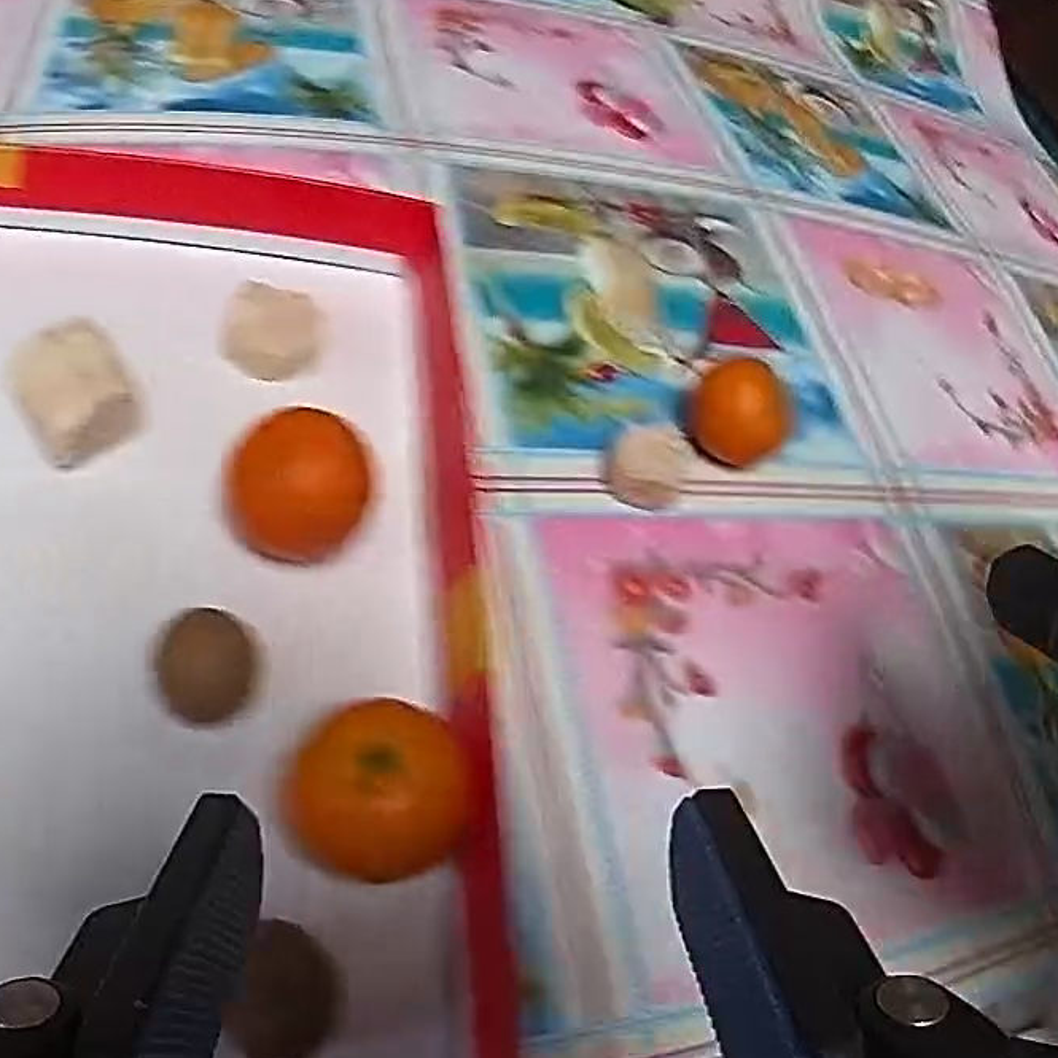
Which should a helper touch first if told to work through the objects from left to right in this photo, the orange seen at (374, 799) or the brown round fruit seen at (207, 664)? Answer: The brown round fruit.
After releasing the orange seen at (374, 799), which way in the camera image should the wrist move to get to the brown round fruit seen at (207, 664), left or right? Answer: Left.
